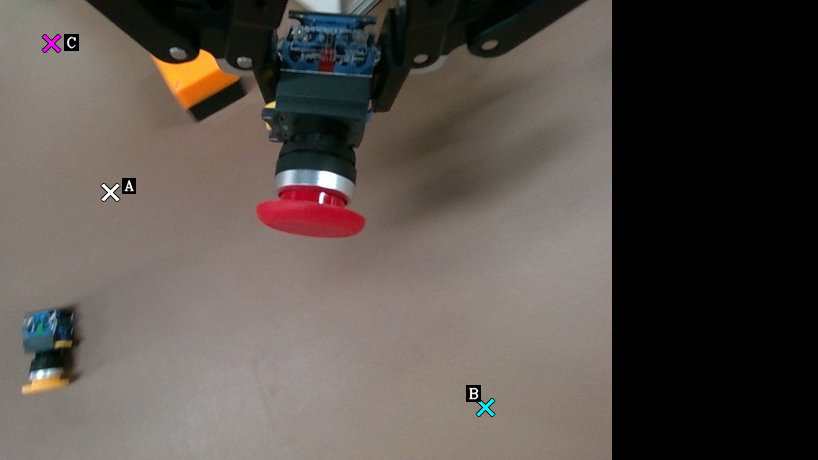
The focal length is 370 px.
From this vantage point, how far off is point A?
44 centimeters

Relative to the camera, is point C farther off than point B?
Yes

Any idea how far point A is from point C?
25 centimeters

